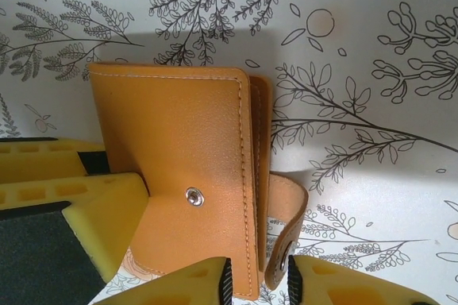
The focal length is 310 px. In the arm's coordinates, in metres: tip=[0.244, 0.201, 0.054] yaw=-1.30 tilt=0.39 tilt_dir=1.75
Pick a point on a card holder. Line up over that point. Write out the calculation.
Card holder: at (175, 136)
Where the gripper would land: (294, 202)
Gap right in the image: about -0.045 m
Gap up in the image: about 0.029 m
Image right, in the arm's axes = (cos(yaw), sin(yaw)) = (cos(-1.30), sin(-1.30)) = (0.267, -0.964)
Image up, in the arm's axes = (-sin(yaw), cos(yaw)) = (0.964, 0.267)
Move = gap right * image right + gap up * image up = -0.045 * (0.267, -0.964) + 0.029 * (0.964, 0.267) = (0.016, 0.051) m
Goal = tip + move = (0.244, 0.201) + (0.016, 0.051) = (0.260, 0.252) m
Distance to move = sqrt(0.016^2 + 0.051^2) = 0.053 m
Lined up before the move (within 0.02 m)? 0.053 >= 0.02, so no
